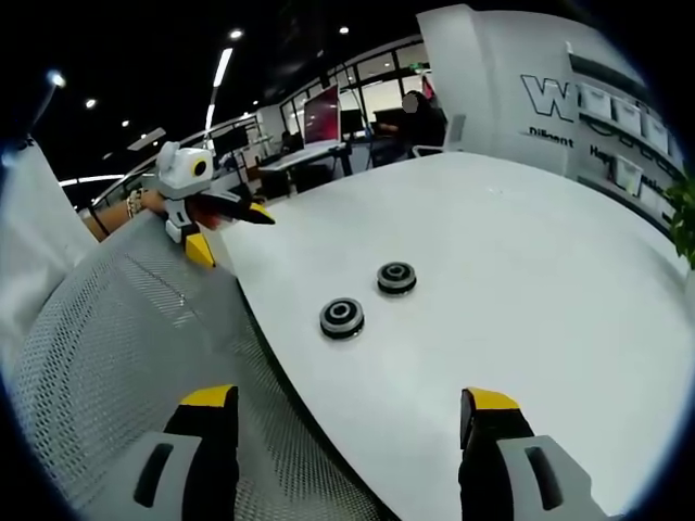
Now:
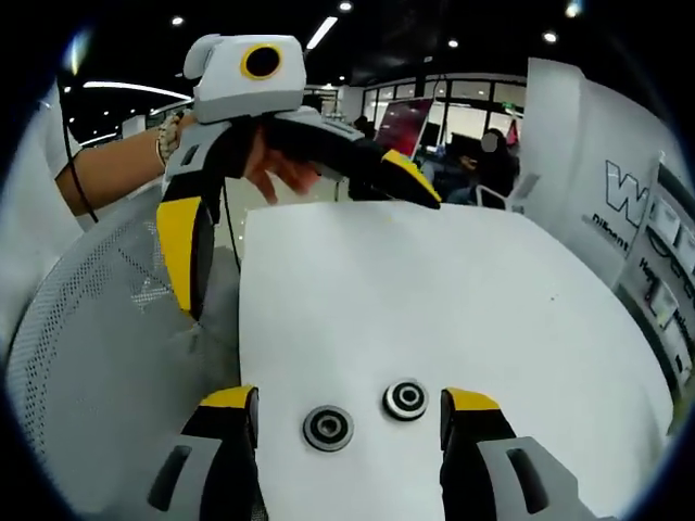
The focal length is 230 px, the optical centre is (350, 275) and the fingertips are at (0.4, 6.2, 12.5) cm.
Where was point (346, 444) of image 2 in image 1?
[360, 323]
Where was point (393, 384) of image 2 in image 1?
[381, 268]
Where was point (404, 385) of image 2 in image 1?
[390, 265]
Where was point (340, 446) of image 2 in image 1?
[355, 326]
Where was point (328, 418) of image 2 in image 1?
[338, 305]
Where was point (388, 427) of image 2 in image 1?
[387, 302]
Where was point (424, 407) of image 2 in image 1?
[413, 278]
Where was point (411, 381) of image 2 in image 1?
[396, 262]
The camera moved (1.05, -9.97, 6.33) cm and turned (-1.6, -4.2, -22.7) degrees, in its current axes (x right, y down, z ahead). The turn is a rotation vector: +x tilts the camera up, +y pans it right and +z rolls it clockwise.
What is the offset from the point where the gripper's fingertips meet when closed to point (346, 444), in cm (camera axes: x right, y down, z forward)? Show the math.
Match in image 1: (360, 323)
Lens distortion: too large to triangulate
Depth by eye ≈ 15.2 cm
Right of the camera ≈ -0.3 cm
Down from the camera ≈ 13.9 cm
Offset = (right, down, depth) - fingertips = (-0.3, 13.9, 15.2) - (0.4, 6.2, 12.5) = (-0.7, 7.7, 2.7) cm
If I closed now, would that point be between the fingertips? no
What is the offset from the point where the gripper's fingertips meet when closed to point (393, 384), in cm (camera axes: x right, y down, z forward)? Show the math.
Match in image 1: (381, 268)
Lens distortion: too large to triangulate
Depth by eye ≈ 19.6 cm
Right of the camera ≈ 4.1 cm
Down from the camera ≈ 10.3 cm
Offset = (right, down, depth) - fingertips = (4.1, 10.3, 19.6) - (0.4, 6.2, 12.5) = (3.7, 4.1, 7.1) cm
If I closed now, would that point be between the fingertips? no
